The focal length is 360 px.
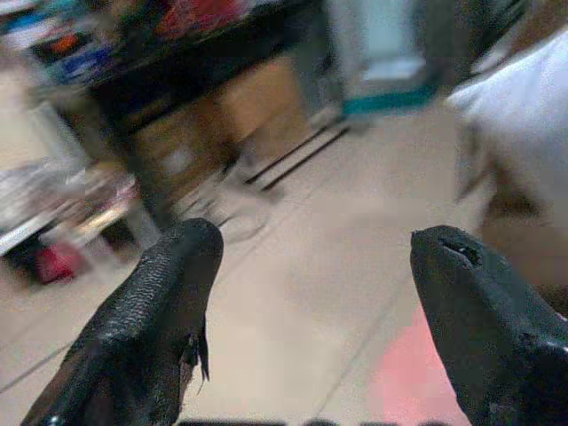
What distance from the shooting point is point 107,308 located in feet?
0.207

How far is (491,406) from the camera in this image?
6.8cm

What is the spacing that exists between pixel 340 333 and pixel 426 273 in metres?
0.942

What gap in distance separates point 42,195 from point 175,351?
1.443m

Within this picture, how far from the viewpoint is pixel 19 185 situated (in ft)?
4.389

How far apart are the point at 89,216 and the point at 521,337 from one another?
144.3cm

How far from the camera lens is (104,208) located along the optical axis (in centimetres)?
130.4

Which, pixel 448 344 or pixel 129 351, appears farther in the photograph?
pixel 448 344

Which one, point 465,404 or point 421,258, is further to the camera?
point 421,258

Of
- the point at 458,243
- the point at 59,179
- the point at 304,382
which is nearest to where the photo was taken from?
the point at 458,243

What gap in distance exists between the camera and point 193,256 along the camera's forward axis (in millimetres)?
79

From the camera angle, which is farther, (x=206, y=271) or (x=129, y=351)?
(x=206, y=271)

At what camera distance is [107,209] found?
4.274ft

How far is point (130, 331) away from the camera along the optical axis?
0.059 m

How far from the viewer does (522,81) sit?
33.6 cm

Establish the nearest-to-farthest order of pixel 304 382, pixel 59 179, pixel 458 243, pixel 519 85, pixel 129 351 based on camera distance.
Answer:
1. pixel 129 351
2. pixel 458 243
3. pixel 519 85
4. pixel 304 382
5. pixel 59 179

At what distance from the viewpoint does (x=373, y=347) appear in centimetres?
92.9

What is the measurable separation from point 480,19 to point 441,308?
113.6 centimetres

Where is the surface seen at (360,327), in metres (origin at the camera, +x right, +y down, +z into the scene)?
(0.194, 0.308, 0.975)

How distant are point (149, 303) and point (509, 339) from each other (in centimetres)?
6.3

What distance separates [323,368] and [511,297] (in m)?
0.934

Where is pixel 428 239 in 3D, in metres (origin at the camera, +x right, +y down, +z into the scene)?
(0.036, 0.007, 0.093)

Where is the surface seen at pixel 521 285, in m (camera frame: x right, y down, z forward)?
(0.044, 0.014, 0.069)
